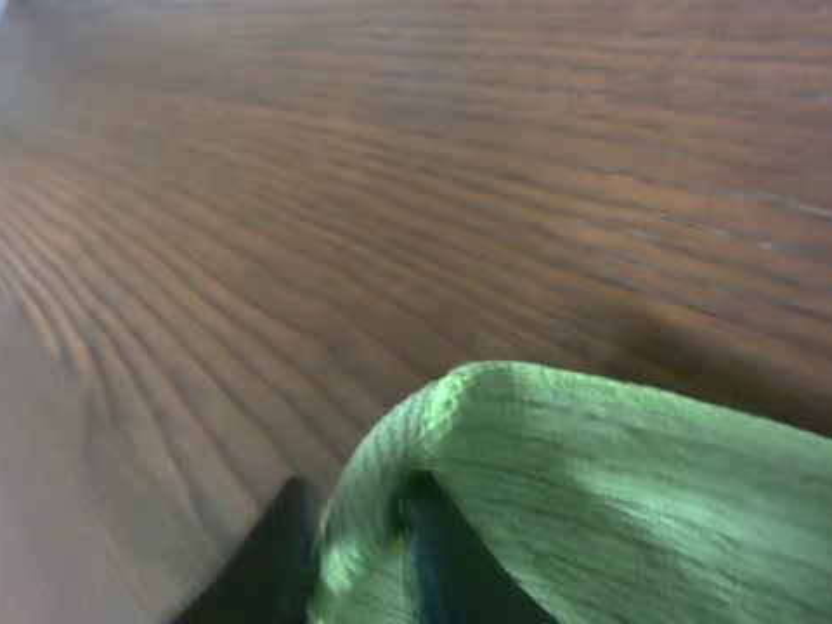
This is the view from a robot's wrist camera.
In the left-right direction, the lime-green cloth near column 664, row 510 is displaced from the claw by 5.3 centimetres right.
